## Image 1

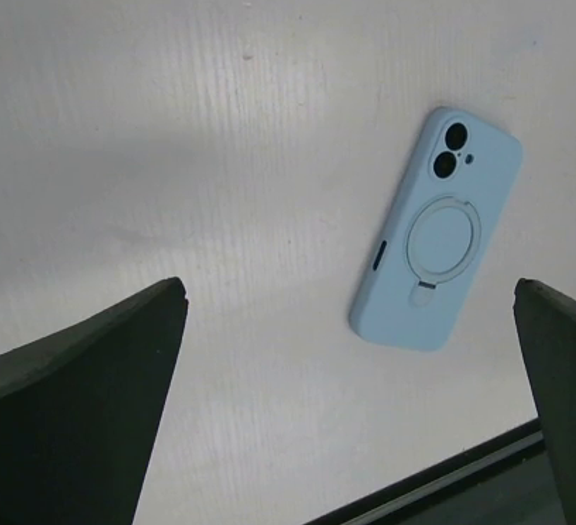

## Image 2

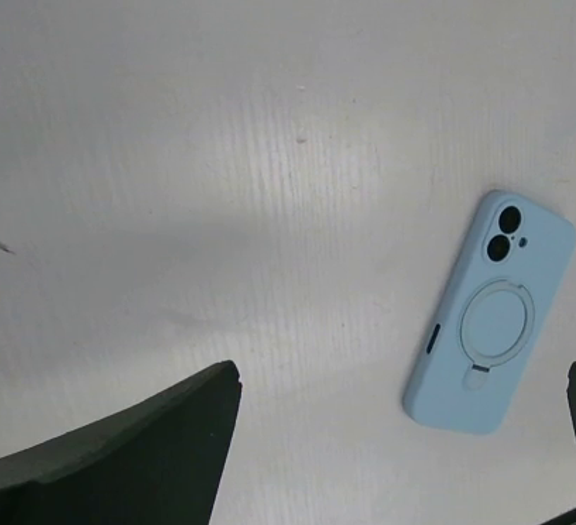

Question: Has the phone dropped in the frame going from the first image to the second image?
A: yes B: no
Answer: A

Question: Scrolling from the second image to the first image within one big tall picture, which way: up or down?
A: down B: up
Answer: A

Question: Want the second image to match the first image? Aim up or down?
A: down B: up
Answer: A

